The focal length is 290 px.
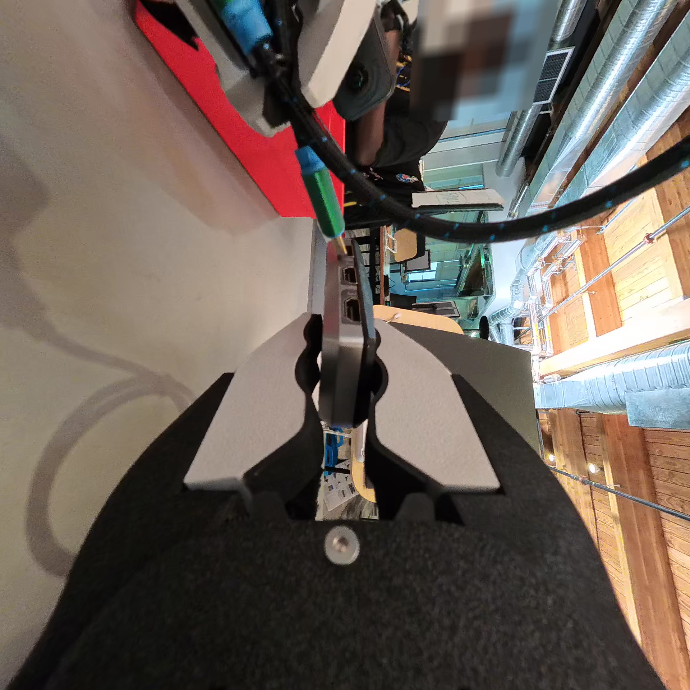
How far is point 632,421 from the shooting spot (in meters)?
2.26

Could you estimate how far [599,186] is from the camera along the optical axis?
3.17 m

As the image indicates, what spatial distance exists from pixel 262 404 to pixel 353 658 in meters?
0.06

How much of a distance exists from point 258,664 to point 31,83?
27.7 cm

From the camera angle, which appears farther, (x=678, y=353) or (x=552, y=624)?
(x=678, y=353)

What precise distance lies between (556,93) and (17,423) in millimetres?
6387

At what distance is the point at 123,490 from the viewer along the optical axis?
0.197ft

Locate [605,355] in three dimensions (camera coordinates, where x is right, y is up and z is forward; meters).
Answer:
(2.741, -0.108, 3.047)

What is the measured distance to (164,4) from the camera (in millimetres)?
111

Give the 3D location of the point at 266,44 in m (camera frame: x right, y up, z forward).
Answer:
(-0.022, 0.083, 0.080)

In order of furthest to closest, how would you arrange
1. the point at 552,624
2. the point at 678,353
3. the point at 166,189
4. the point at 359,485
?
the point at 678,353, the point at 359,485, the point at 166,189, the point at 552,624

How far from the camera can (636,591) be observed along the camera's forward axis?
119.13 inches

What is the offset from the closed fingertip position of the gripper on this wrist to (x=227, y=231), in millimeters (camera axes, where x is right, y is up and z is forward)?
(-136, 121, 192)

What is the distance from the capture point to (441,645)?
0.04 metres

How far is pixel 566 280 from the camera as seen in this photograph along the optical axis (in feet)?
15.90

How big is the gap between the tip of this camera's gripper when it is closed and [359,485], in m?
0.40

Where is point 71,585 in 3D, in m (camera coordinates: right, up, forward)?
(-0.044, -0.039, 0.047)

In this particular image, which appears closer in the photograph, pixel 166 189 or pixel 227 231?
pixel 166 189

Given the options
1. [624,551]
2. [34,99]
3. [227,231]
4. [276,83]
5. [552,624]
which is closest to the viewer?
[552,624]

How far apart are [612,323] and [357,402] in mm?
4887

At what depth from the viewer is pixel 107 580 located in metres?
0.05

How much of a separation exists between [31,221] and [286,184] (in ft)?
0.95

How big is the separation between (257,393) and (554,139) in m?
5.23

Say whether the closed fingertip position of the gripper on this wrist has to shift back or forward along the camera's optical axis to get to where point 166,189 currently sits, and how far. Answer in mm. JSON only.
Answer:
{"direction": "forward", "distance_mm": 109}

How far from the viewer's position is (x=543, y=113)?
443.0 centimetres

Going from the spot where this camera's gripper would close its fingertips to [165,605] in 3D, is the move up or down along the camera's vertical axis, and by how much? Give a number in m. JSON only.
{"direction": "down", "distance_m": 0.048}

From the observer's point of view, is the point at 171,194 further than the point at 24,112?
Yes
